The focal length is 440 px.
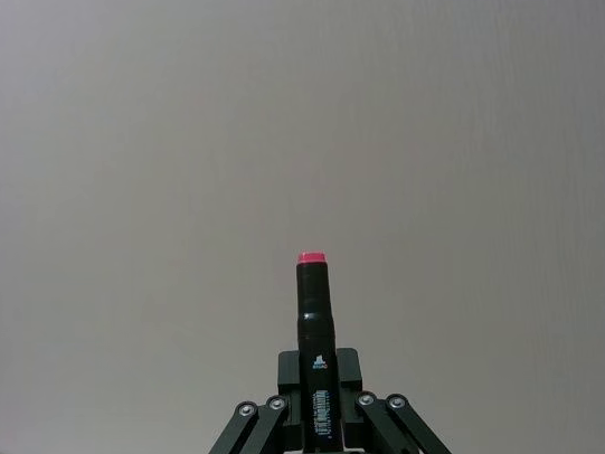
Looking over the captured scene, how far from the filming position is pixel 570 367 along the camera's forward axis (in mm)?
228

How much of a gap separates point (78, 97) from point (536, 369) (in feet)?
1.19

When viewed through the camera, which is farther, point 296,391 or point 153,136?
point 153,136

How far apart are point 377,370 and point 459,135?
0.16 metres

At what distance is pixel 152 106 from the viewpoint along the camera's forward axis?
0.31 metres

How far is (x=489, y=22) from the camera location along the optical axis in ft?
0.66

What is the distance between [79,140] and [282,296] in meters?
0.21

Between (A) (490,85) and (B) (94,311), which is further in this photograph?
(B) (94,311)

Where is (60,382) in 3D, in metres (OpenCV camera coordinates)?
(-0.261, 0.169, 0.474)

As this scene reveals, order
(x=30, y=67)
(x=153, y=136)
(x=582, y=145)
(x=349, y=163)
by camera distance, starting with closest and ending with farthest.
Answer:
(x=582, y=145), (x=349, y=163), (x=153, y=136), (x=30, y=67)

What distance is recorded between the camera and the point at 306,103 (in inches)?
10.00

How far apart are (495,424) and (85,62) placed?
1.211 ft

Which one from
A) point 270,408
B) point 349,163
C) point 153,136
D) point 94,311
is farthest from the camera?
point 94,311

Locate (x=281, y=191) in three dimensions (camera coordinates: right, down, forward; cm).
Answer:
(-1.3, -2.2, 27.9)

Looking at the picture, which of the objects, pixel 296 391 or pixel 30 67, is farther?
pixel 30 67

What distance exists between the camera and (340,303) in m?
0.28

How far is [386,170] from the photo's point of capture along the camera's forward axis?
0.24 metres

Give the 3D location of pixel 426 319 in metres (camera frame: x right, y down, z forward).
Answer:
(0.073, 0.054, 0.258)

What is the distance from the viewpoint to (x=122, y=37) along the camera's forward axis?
30.1 centimetres

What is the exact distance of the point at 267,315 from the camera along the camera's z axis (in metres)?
0.31

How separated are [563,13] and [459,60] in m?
0.04

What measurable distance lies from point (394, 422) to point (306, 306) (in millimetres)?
47

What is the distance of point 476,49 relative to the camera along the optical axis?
207 mm
